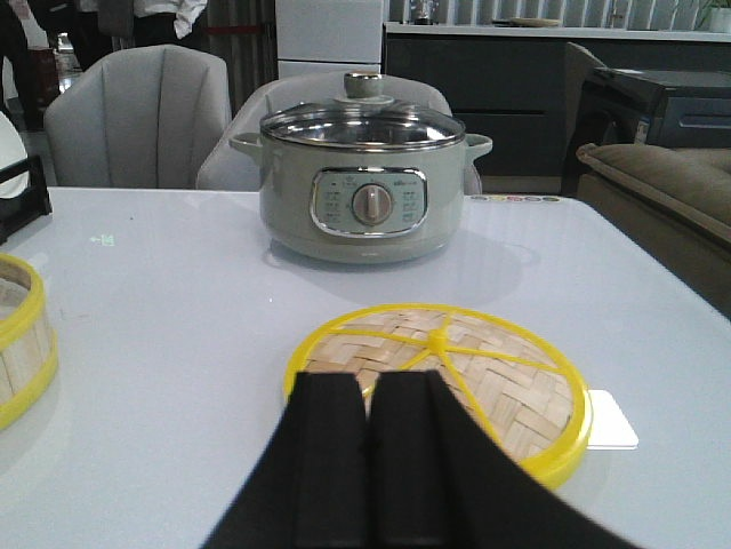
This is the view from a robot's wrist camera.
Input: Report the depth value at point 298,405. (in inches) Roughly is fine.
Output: Along the camera's viewing axis, point 298,405 is 4 inches out.
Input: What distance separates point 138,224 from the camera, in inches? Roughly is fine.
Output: Point 138,224 lies at roughly 29 inches from the camera.
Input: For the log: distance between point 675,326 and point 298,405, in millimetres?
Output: A straight line from point 675,326 to point 298,405 would be 530 millimetres long.
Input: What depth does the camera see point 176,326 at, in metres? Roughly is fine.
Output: The distance between the lens and point 176,326 is 0.51 metres.
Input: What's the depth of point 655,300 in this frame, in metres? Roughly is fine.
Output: The distance between the lens and point 655,300 is 0.58 metres.
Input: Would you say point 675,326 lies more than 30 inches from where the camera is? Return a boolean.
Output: False
